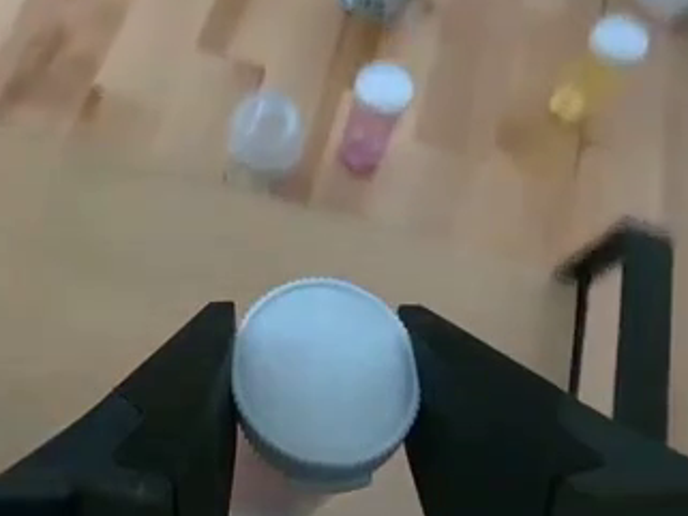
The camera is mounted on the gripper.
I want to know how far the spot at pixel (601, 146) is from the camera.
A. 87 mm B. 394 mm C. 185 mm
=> B
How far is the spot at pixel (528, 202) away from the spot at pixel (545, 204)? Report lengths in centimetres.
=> 0.9 cm.
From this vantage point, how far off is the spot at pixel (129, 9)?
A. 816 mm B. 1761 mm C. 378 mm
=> C
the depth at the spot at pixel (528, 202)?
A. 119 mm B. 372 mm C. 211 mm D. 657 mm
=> B
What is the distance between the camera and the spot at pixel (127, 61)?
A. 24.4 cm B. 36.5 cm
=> B
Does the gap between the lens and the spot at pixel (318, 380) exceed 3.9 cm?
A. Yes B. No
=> A
